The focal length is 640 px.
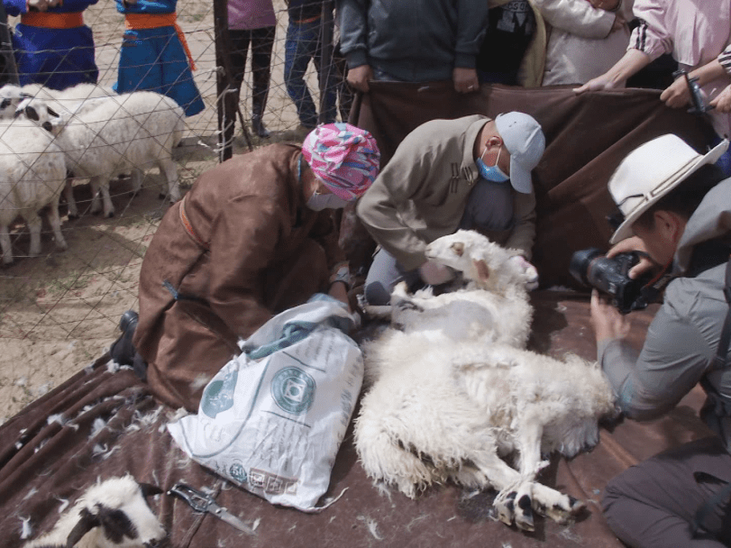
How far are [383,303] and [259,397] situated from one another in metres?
1.34

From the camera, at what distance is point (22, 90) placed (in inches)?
215

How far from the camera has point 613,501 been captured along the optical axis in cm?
243

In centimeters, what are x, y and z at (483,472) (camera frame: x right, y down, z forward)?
(48, 81, 261)

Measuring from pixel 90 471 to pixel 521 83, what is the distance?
3.43 metres

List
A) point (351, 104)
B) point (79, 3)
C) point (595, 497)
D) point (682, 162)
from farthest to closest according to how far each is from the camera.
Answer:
point (79, 3) > point (351, 104) > point (595, 497) > point (682, 162)

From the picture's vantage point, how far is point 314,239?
143 inches

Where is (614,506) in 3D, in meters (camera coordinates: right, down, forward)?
(0.95, 0.89, 2.42)

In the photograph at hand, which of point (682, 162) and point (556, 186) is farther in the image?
point (556, 186)

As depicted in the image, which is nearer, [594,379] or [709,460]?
[709,460]

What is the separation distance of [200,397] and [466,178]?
188 centimetres

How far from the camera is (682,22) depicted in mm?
3588

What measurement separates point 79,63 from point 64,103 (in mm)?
1137

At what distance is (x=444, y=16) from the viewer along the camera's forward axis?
4.05 m

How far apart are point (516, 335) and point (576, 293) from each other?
3.11ft

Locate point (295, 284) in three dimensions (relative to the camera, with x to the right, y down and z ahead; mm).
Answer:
(-366, 54, 3377)

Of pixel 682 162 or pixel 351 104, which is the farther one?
pixel 351 104

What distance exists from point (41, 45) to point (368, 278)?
14.5ft

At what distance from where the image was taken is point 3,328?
14.2 ft

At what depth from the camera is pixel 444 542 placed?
2487mm

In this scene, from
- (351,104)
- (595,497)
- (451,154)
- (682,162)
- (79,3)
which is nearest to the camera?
(682,162)

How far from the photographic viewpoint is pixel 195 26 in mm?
11585

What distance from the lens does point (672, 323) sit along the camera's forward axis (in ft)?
6.88
